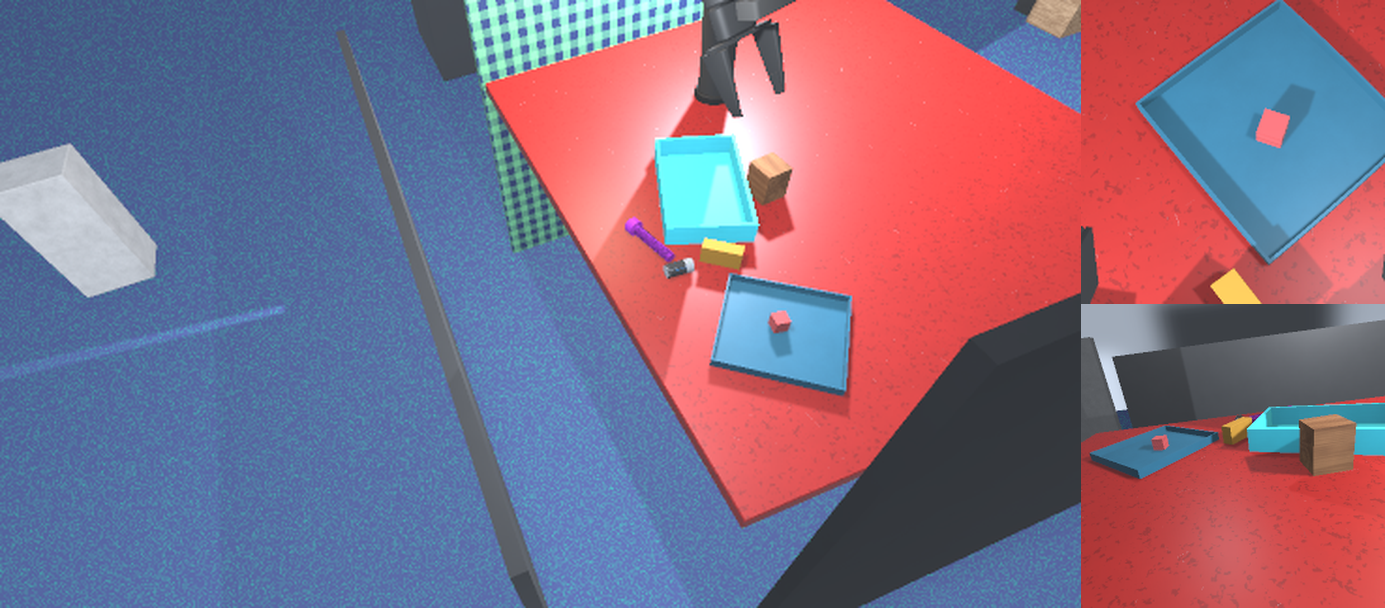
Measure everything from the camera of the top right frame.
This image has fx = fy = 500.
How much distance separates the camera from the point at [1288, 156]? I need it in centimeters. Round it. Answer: 48 cm
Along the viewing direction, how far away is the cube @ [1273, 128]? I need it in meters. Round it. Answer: 0.46 m
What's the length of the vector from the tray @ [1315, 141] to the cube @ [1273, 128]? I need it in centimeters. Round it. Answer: 5 cm
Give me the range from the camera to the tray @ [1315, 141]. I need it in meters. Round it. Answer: 0.48 m
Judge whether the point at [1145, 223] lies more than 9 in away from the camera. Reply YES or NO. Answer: YES
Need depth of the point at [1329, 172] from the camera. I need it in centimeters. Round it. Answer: 47 cm
